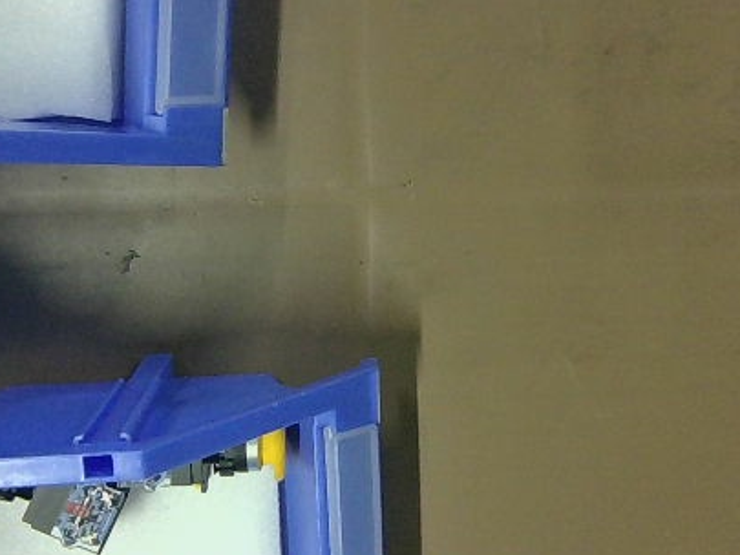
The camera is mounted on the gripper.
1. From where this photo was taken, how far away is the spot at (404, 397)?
Approx. 445 mm
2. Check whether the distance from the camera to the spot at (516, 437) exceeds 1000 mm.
No
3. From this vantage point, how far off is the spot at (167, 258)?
Approx. 422 mm
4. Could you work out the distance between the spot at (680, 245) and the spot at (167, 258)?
Approx. 263 mm
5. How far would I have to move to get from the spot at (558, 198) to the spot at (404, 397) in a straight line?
Approx. 129 mm
